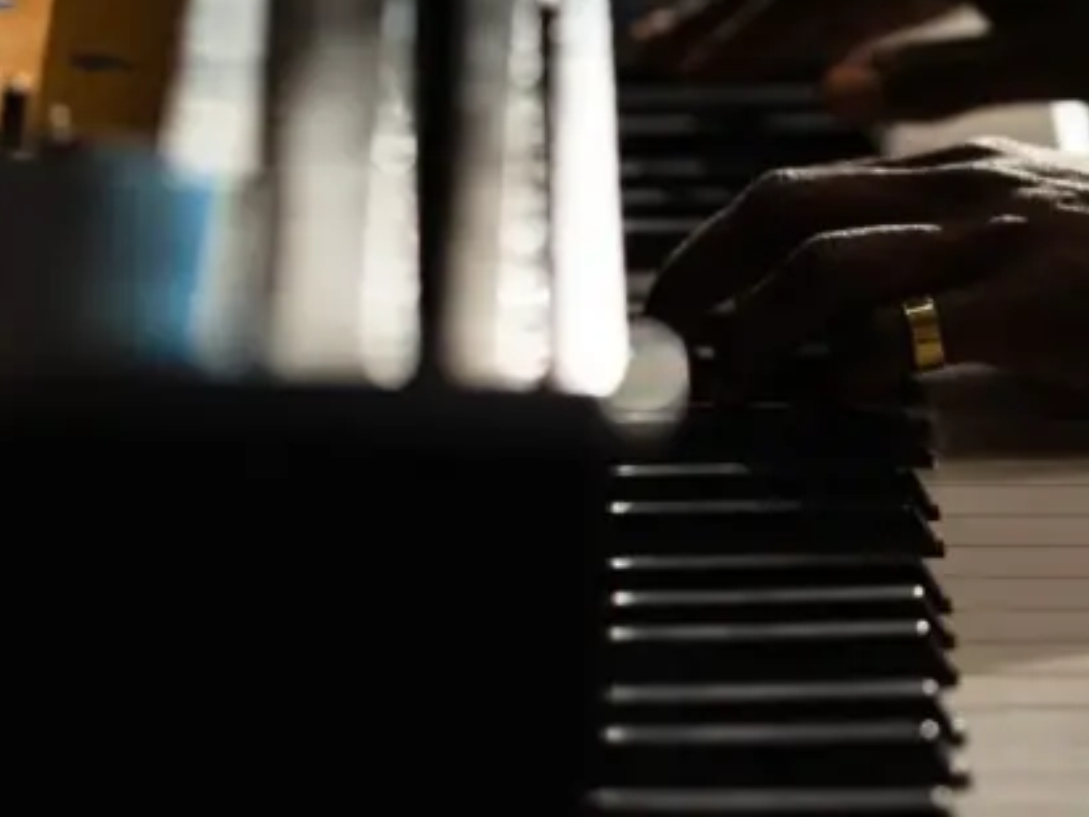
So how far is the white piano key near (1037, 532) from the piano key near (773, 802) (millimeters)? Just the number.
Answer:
161
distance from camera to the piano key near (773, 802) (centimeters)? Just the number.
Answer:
113.2
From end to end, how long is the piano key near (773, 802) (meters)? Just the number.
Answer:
0.083
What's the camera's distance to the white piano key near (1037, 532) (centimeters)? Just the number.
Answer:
127.0
